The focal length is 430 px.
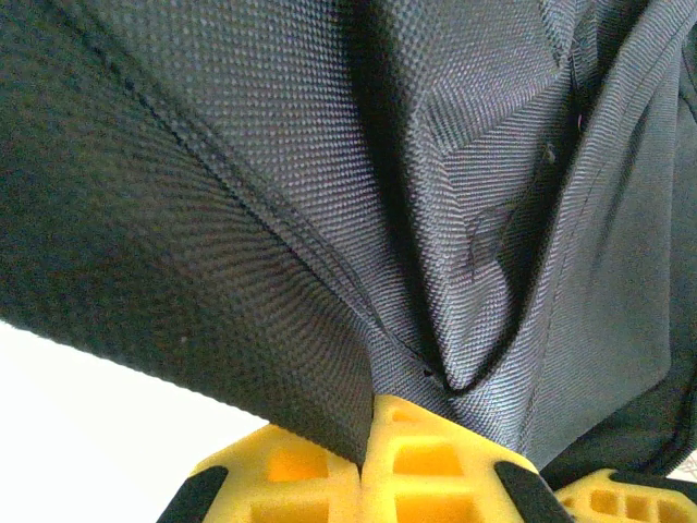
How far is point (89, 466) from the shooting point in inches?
5.83

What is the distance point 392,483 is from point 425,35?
0.072 m

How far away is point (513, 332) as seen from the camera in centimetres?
11.5

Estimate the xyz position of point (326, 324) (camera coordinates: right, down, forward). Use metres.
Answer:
(-0.005, 0.011, 0.077)

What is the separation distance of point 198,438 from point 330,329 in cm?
12.8

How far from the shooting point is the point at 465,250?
0.343 feet

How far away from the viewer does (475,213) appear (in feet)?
0.350

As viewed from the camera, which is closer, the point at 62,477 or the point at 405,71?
the point at 405,71

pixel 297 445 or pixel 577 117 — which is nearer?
pixel 297 445

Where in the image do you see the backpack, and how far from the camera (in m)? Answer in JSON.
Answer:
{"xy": [272, 196], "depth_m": 0.071}

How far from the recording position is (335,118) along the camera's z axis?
79 millimetres

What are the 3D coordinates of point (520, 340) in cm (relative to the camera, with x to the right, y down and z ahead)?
(4.5, 2.1, 11.3)

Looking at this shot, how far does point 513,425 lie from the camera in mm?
120

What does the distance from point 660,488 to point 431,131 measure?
189 mm

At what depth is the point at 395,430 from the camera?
0.242 ft

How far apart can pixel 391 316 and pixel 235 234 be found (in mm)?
48

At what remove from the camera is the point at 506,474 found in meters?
0.061
